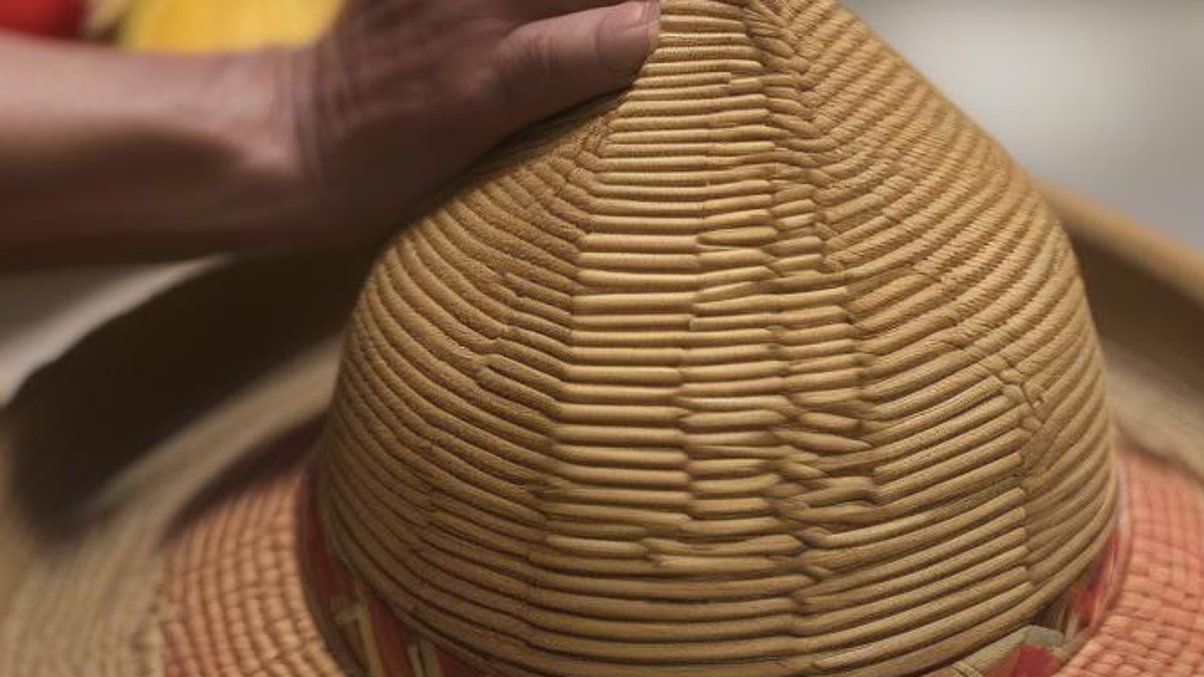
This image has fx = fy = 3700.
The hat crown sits 34.4 inches from the camera.
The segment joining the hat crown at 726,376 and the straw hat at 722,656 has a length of 2.7 inches.
